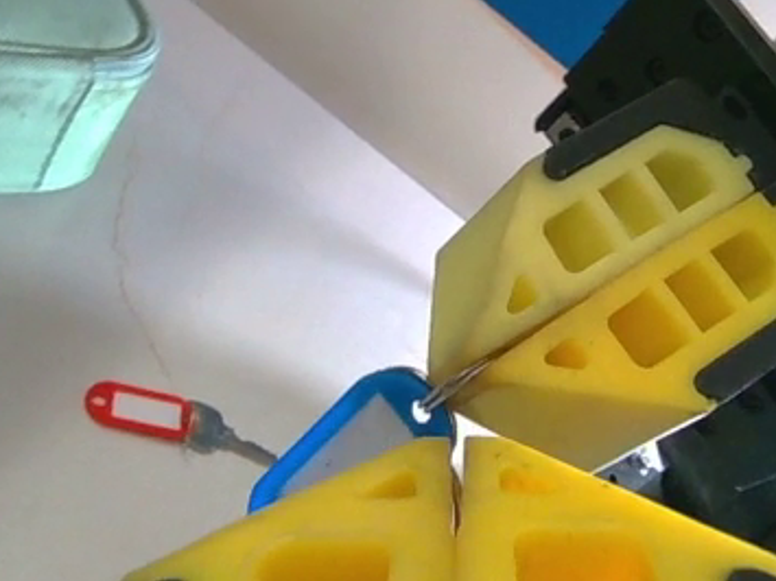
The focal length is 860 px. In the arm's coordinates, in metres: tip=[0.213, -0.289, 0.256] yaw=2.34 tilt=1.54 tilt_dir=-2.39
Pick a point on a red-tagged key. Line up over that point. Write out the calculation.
Red-tagged key: at (151, 411)
Where the gripper would land: below the picture
Gap right in the picture ≈ 0.000 m
Gap up in the picture ≈ 0.213 m
Picture right, in the arm's axes = (cos(yaw), sin(yaw)) = (cos(2.34), sin(2.34)) = (-0.696, 0.718)
Picture up, in the arm's axes = (-sin(yaw), cos(yaw)) = (-0.718, -0.696)
Move = gap right × picture right + gap up × picture up = 0.000 × (-0.696, 0.718) + 0.213 × (-0.718, -0.696) = (-0.153, -0.148) m
Goal = tip + move = (0.213, -0.289) + (-0.153, -0.148) = (0.060, -0.437) m
Length of the move = √((-0.153)² + (-0.148)²) = 0.213 m
Lined up before the move (within 0.02 m)? 0.213 ≥ 0.02, so no
